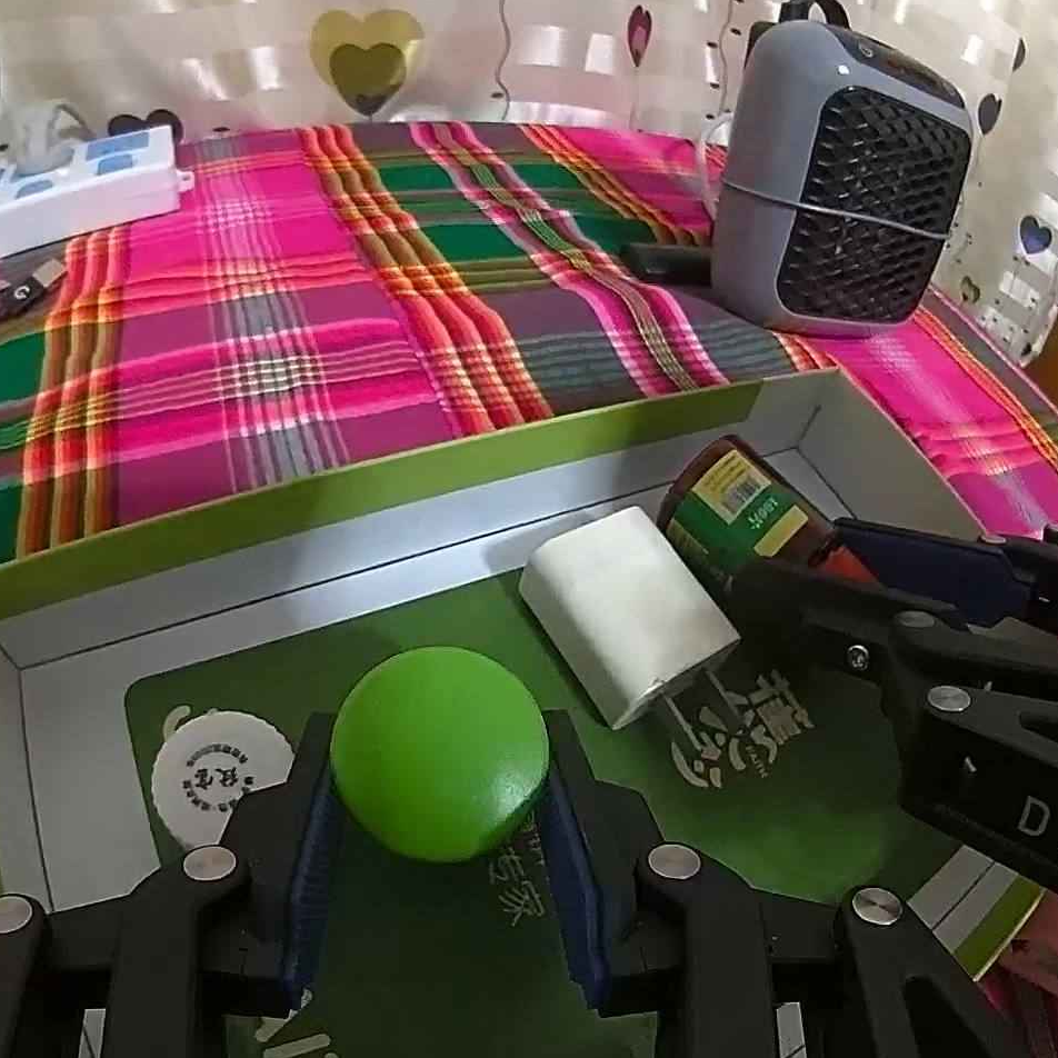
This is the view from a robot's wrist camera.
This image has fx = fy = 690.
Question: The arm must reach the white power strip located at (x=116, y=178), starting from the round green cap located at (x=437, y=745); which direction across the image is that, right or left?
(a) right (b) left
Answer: b

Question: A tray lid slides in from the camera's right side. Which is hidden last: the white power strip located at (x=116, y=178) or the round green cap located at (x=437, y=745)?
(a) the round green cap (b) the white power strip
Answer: b

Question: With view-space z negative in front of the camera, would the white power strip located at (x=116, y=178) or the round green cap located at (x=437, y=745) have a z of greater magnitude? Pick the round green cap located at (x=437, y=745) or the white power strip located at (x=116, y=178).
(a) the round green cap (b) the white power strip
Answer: b

